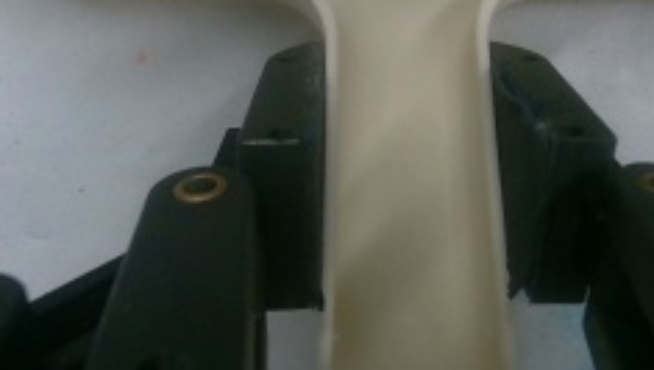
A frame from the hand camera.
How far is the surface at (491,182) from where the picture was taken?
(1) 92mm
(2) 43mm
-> (1) 92mm
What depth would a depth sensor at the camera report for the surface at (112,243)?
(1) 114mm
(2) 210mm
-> (1) 114mm
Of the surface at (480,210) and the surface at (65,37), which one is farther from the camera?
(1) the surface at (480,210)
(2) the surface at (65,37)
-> (2) the surface at (65,37)
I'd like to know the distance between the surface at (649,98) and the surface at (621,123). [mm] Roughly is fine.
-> 8mm
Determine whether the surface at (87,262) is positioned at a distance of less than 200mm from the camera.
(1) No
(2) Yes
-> (2) Yes
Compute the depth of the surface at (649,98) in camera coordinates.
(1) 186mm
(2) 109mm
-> (2) 109mm
